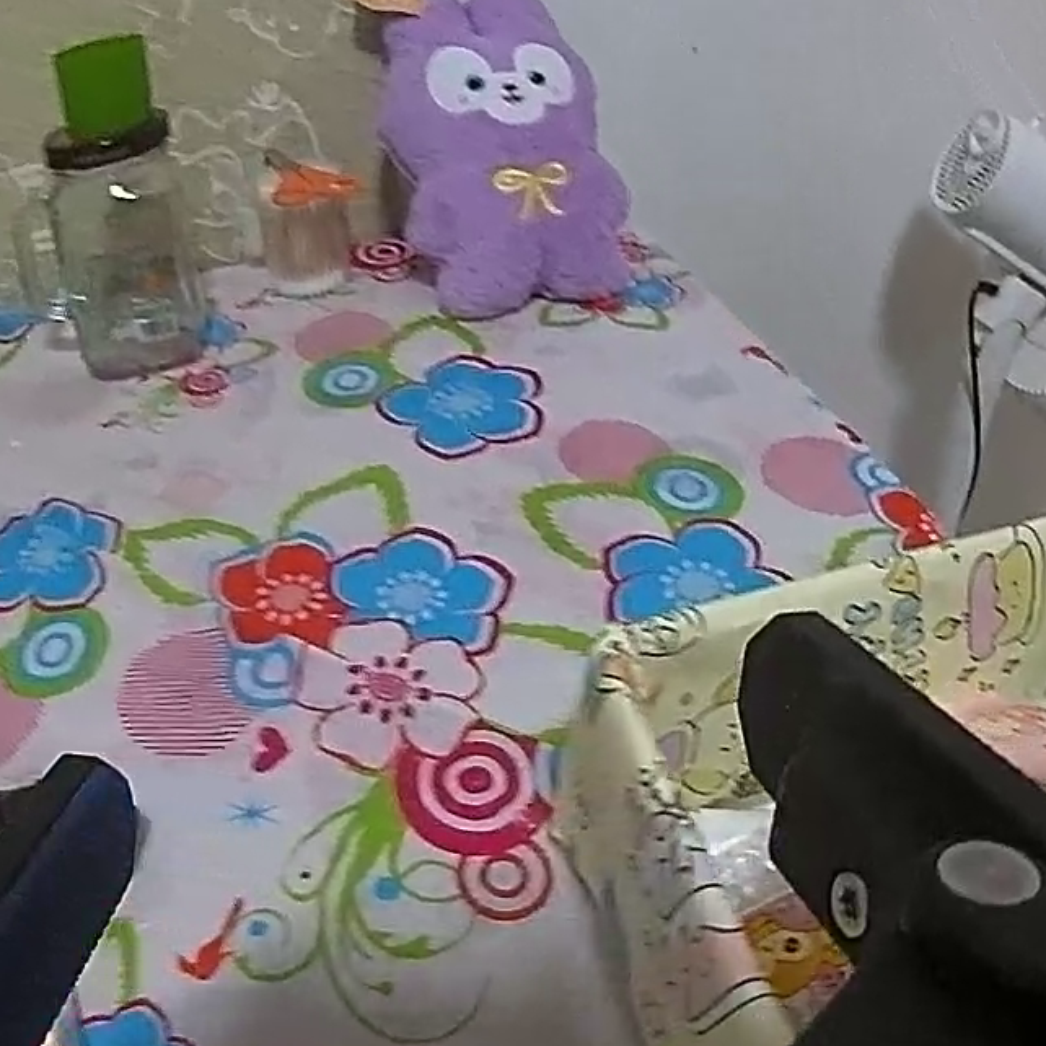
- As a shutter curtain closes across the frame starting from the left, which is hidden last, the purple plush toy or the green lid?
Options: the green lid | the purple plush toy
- the purple plush toy
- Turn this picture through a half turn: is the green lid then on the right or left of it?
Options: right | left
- right
